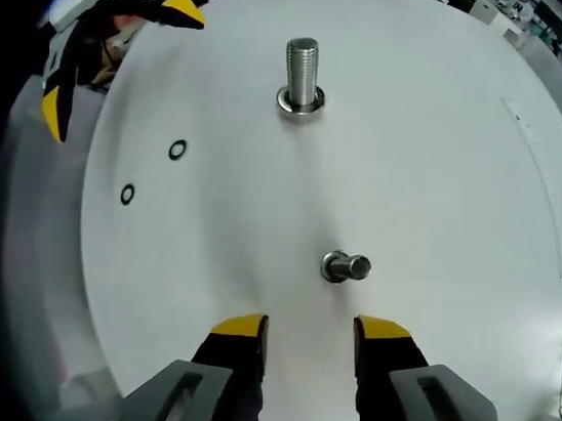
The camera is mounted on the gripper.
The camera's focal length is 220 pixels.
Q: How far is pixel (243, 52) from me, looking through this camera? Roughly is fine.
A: ~190 millimetres
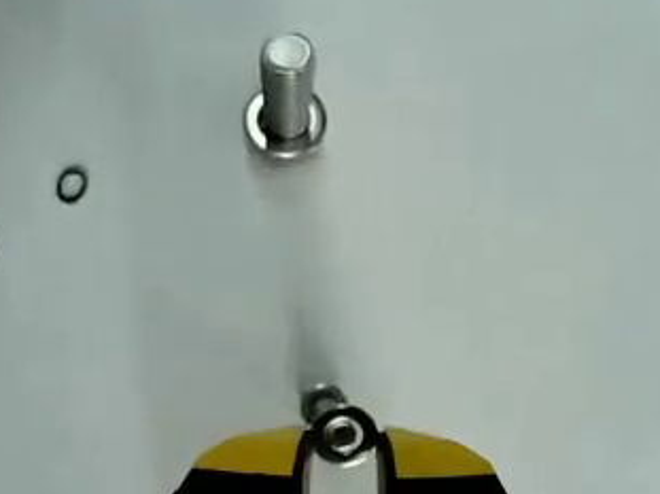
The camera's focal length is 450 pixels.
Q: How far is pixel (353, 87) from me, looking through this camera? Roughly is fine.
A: ~211 millimetres
